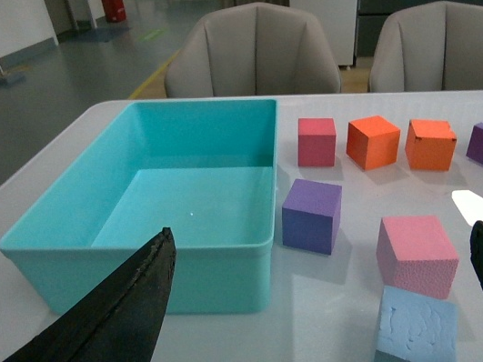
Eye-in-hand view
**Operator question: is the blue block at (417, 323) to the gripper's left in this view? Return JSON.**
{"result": false}

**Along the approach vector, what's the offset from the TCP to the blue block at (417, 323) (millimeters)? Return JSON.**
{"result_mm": 96}

